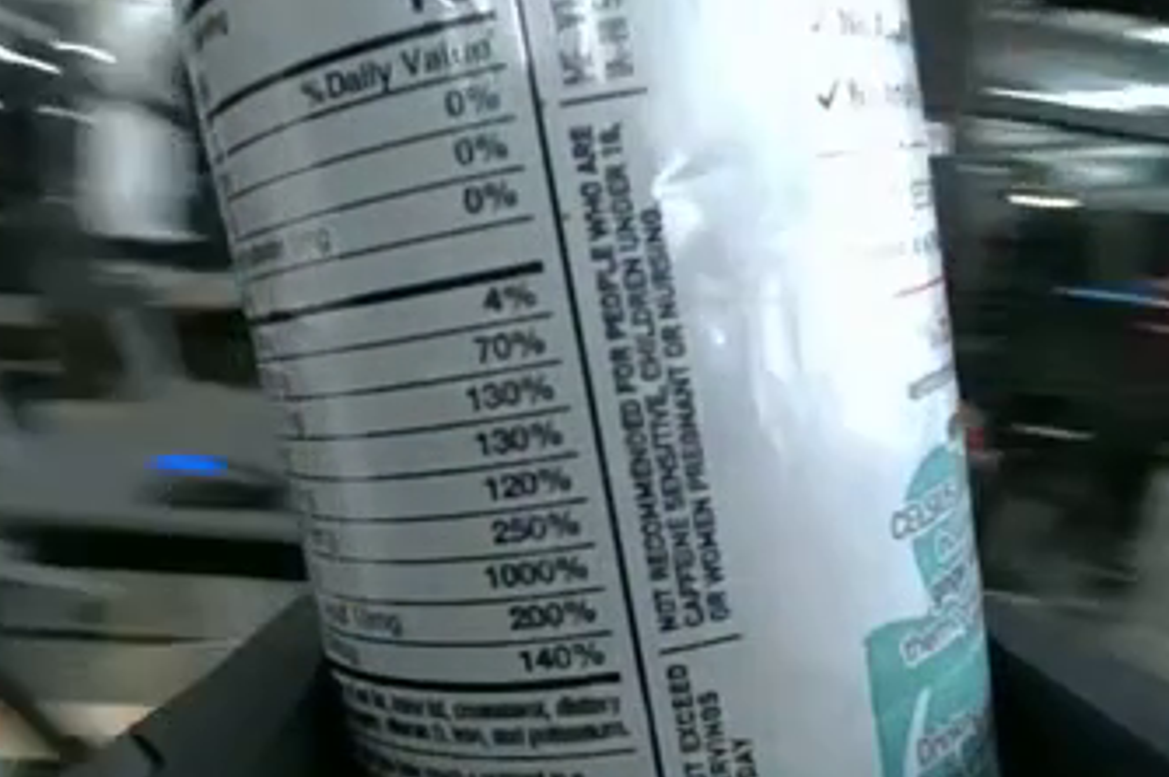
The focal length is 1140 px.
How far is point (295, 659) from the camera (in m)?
0.087
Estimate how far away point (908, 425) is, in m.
0.079
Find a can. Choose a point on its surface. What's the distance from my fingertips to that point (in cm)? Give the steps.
Where the fingertips would meet: pixel (695, 633), depth ≈ 10.9 cm
Can: pixel (544, 26), depth ≈ 6.9 cm
Forward = object depth - fingertip depth = 6.9 - 10.9 = -4.0 cm
Right of the fingertips ≈ -1.3 cm
Down from the fingertips ≈ -4.4 cm
Straight-line distance = √(forward² + right² + down²) = √((-4.0)² + (-1.3)² + (-4.4)²) = 6.1 cm
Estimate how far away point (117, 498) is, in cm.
102.2
